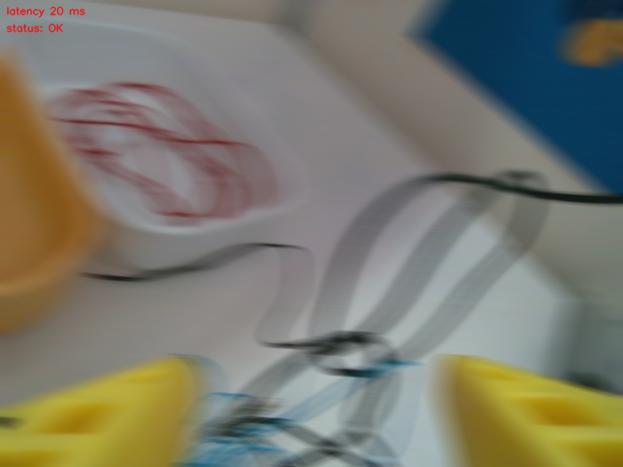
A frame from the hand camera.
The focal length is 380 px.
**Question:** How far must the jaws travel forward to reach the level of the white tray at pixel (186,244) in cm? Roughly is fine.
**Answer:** 16 cm

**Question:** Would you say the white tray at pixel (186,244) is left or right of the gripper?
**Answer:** Left

